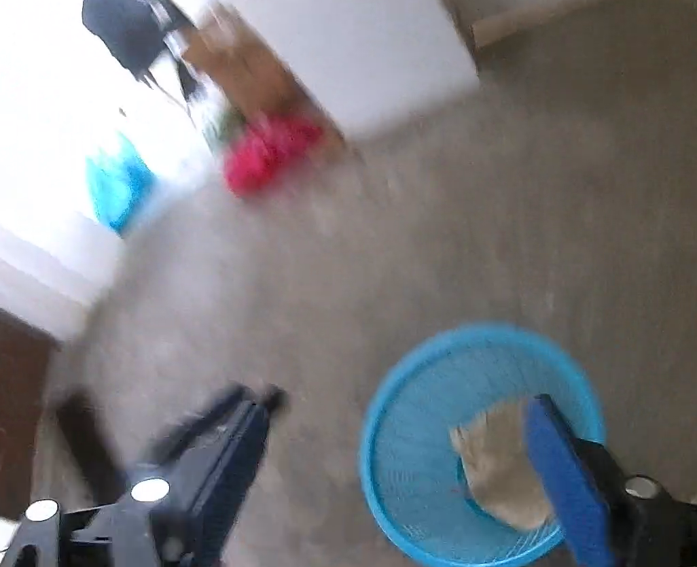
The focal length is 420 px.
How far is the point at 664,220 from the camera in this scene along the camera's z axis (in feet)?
1.785

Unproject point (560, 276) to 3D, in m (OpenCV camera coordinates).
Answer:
(0.339, -0.014, 0.614)

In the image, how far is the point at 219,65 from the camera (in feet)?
4.034

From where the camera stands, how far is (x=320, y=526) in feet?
2.075

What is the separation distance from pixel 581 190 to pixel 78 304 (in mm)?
2073

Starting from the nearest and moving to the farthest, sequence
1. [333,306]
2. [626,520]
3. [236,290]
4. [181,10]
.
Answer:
[626,520] < [333,306] < [236,290] < [181,10]

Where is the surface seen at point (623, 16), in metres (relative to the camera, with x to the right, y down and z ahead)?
(0.741, -0.777, 0.814)

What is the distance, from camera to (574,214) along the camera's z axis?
2.131 ft

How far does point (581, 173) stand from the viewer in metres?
0.679

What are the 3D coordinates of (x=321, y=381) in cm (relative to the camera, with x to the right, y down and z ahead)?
(-5.3, 18.6, 78.4)

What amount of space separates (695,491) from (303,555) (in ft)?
2.066

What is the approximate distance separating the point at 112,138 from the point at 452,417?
2198 mm

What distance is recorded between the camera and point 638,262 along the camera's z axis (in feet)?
1.783

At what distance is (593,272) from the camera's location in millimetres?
584

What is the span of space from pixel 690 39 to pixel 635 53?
18.4 centimetres

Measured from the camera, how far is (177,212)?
1601mm

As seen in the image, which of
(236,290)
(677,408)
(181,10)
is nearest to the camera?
(677,408)

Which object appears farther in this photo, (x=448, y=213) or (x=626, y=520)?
(x=448, y=213)

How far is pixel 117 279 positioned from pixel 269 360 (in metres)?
1.221

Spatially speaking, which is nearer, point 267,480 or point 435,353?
point 435,353

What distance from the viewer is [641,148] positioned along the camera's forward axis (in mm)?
625

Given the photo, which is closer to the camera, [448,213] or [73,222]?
[448,213]

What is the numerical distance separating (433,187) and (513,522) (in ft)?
2.199
